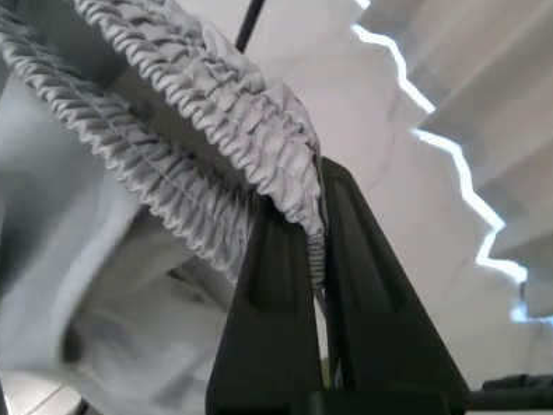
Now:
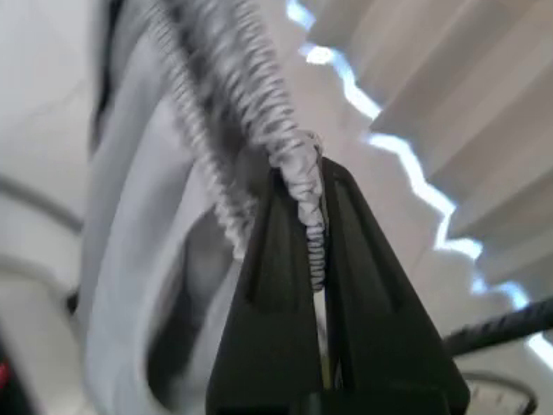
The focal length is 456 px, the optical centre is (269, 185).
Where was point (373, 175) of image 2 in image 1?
[419, 175]
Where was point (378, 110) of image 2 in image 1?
[432, 106]
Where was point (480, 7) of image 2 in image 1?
out of view
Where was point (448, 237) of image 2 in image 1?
[492, 255]
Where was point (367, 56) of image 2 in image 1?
[425, 47]
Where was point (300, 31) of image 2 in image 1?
[355, 10]
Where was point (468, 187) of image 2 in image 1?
[524, 203]
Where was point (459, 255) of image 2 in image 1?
[502, 276]
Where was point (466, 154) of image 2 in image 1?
[527, 166]
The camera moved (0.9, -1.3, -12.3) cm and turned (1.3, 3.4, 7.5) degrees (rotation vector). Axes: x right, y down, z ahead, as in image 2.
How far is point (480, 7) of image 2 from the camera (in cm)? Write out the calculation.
In image 1: out of view, so can't triangulate
Depth by eye ~ 115.6 cm
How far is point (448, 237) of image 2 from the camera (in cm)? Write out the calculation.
In image 1: (492, 255)
Lens distortion: small
Corrected for the turn = (492, 255) rotated by (-1.3, -3.4, -7.5) degrees = (468, 236)
Shift in x = 468 - 448 = 20 px
Pixels from centre = 468 - 269 = 199 px
Depth = (focal length * move right - pixels from centre * move ahead) / shift = (456 * 0.9 - 199 * (-12.3)) / 20 = (410.4 - (-2447.7)) / 20 = 2858.1 / 20 = 142.9 cm
